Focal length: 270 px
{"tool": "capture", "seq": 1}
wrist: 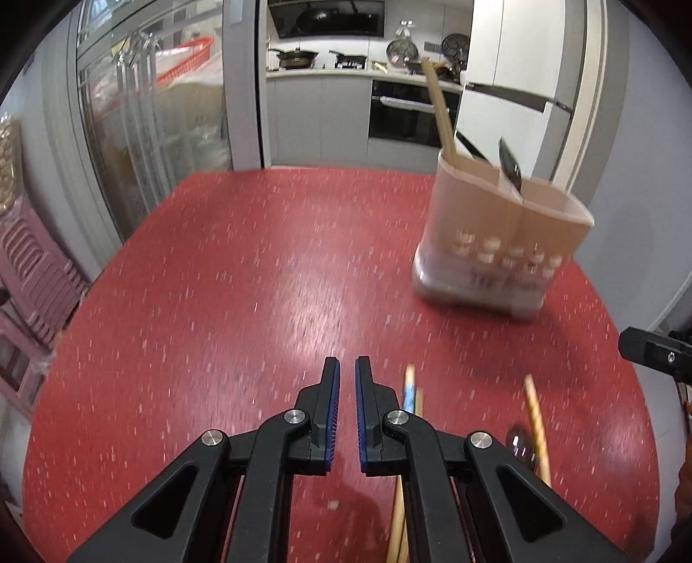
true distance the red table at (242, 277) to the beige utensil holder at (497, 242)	27 cm
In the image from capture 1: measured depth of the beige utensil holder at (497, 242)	20 cm
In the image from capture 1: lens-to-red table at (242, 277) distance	30 cm
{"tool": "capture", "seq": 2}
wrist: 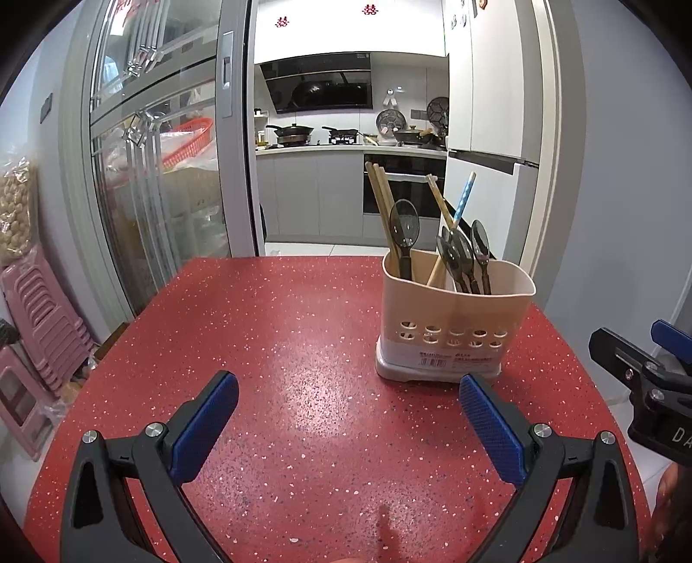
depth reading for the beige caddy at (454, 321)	24 cm
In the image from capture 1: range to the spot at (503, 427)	19 cm
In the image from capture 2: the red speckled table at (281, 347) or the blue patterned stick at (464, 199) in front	the blue patterned stick
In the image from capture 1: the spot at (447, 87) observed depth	130 cm
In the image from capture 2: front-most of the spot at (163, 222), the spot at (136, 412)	the spot at (136, 412)
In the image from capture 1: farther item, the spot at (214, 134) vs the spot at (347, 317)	the spot at (214, 134)
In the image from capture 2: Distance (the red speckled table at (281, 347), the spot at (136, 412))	22 cm
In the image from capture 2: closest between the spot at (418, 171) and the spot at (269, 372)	the spot at (269, 372)
